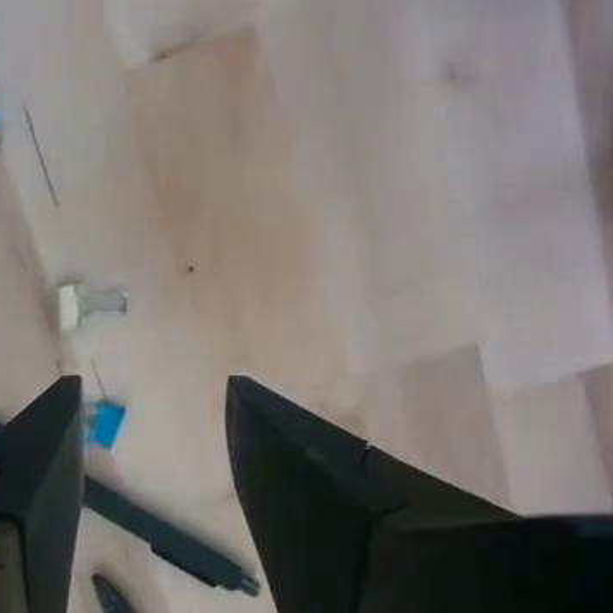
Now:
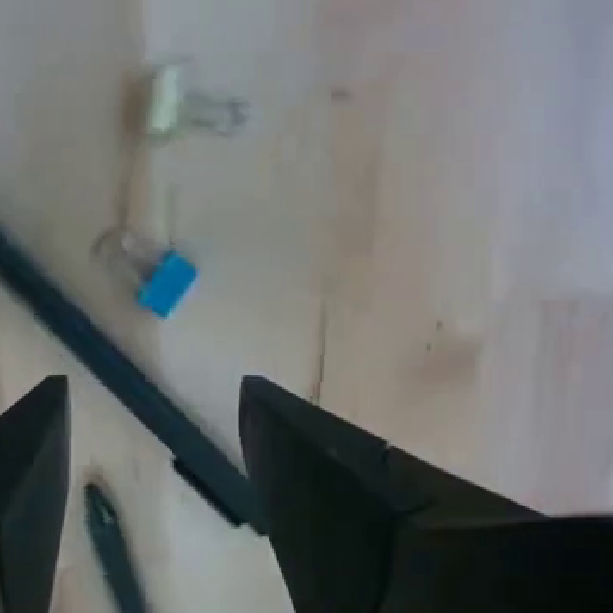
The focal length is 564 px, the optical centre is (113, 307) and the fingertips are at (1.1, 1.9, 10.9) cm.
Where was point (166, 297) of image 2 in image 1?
[107, 434]
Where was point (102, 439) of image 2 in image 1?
[98, 543]
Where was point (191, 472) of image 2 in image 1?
[168, 555]
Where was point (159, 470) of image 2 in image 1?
[144, 556]
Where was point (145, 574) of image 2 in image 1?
out of view
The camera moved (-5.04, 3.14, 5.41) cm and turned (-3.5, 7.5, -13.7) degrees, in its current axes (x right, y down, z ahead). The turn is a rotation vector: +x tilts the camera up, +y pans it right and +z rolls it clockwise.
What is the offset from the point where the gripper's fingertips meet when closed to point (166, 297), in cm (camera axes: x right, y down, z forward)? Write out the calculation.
Match in image 1: (107, 434)
Lens distortion: small
With the camera's turn undone = (107, 434) rotated by (3.5, -7.5, 13.7) degrees = (8, 386)
Disparity in x = 8 − 166 = -158 px
Pixels from centre = 8 − 113 = -105 px
Depth = (focal length × move right − pixels from centre × move ahead) / disparity = (564 × (-5.04) − (-105) × 5.41) / (-158) = (-2842.56 − (-568.05)) / (-158) = -2274.51 / (-158) = 14.4 cm
Right of the camera = (x − centre x) × depth / focal length = (166 − 113) × 14.4 / 564 = 1.4 cm
Down from the camera = (y − centre y) × depth / focal length = (297 − 307) × 14.4 / 564 = -0.3 cm
From the fingertips = (right, down, depth) − fingertips = (1.4, -0.3, 14.4) − (1.1, 1.9, 10.9) = (0.3, -2.2, 3.5) cm
If I closed now, would that point be between the fingertips? no
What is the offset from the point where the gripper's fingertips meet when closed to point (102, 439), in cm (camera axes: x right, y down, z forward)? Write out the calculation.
Match in image 1: (98, 543)
Lens distortion: small
With the camera's turn undone = (98, 543) rotated by (3.5, -7.5, 13.7) degrees = (-26, 489)
Disparity in x = -26 − 102 = -128 px
Pixels from centre = -26 − 113 = -139 px
Depth = (focal length × move right − pixels from centre × move ahead) / disparity = (564 × (-5.04) − (-139) × 5.41) / (-128) = (-2842.56 − (-751.99)) / (-128) = -2090.57 / (-128) = 16.3 cm
Right of the camera = (x − centre x) × depth / focal length = (102 − 113) × 16.3 / 564 = -0.3 cm
Down from the camera = (y − centre y) × depth / focal length = (439 − 307) × 16.3 / 564 = 3.8 cm
From the fingertips = (right, down, depth) − fingertips = (-0.3, 3.8, 16.3) − (1.1, 1.9, 10.9) = (-1.4, 1.9, 5.4) cm
If I closed now, would that point be between the fingertips? no
